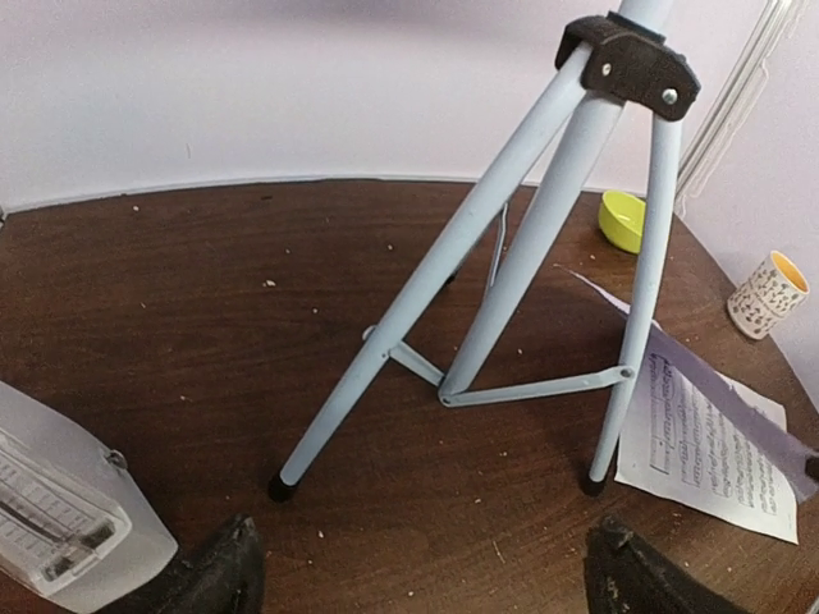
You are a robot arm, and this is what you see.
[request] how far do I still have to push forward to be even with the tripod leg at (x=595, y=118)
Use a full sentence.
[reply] Looking down the gripper's axis, the fingertips are behind the tripod leg at (x=595, y=118) by 115 mm.
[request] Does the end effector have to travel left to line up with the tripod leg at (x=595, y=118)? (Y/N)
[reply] N
